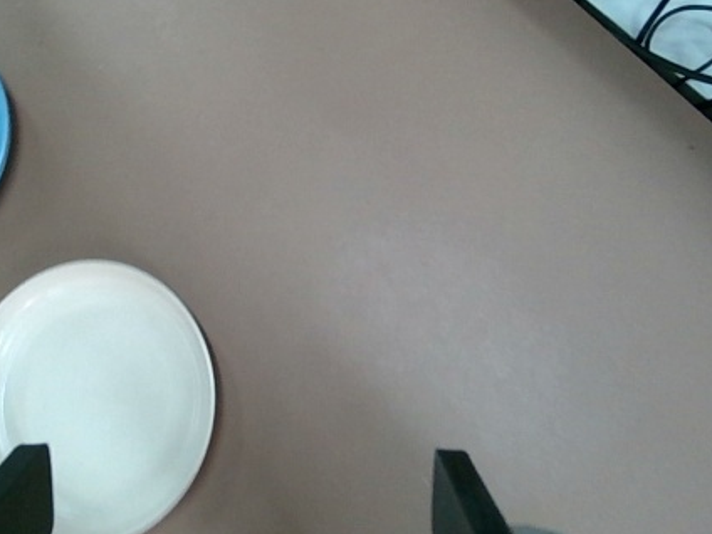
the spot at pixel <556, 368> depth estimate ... 450 millimeters.
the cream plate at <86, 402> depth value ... 468 millimeters.
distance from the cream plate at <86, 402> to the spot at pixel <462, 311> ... 281 millimeters.
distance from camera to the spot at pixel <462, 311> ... 462 millimeters.
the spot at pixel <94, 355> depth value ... 472 millimeters.
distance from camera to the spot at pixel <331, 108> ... 494 millimeters.
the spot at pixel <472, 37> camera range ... 493 millimeters.
